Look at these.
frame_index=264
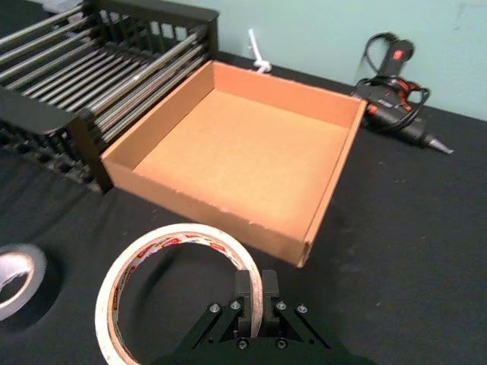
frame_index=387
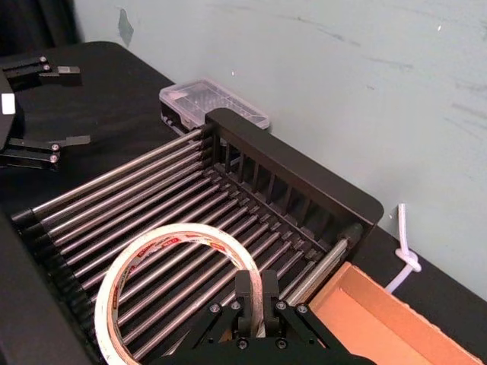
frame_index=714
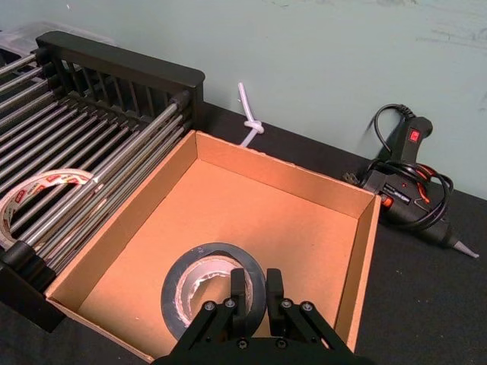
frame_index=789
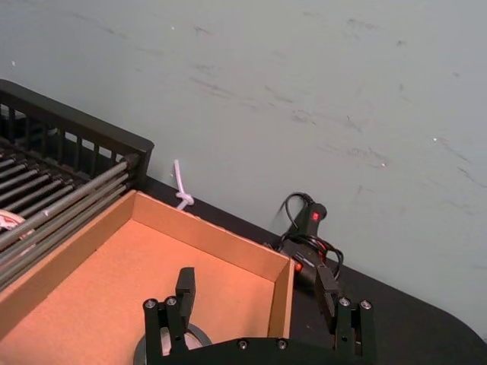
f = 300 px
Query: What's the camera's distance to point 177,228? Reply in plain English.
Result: Somewhere near 34.7 centimeters.
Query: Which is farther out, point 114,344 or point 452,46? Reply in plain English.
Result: Point 452,46, it's more distant.
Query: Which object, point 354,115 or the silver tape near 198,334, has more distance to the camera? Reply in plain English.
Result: The more distant is point 354,115.
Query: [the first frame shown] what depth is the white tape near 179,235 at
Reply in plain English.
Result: It's roughly 19.1 centimeters from the lens.
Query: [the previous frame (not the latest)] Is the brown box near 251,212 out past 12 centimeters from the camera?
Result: Yes
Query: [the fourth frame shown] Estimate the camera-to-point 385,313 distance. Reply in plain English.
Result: I'd say 36.9 centimeters.
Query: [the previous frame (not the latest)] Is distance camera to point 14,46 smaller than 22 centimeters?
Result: No
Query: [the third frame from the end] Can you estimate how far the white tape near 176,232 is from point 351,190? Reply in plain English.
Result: Close to 16.2 centimeters.
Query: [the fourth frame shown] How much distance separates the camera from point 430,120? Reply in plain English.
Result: I'd estimate 34.5 centimeters.
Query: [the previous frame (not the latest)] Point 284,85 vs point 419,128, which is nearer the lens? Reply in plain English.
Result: Point 419,128 is closer.
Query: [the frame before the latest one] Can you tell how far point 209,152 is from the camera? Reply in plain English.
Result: Maybe 32.9 centimeters.
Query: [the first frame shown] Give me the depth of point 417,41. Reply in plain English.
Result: Roughly 35.3 centimeters from the viewpoint.
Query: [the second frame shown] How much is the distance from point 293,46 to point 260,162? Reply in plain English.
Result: They're about 14.7 centimeters apart.
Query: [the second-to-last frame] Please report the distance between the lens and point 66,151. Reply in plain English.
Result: 32.5 centimeters or so.
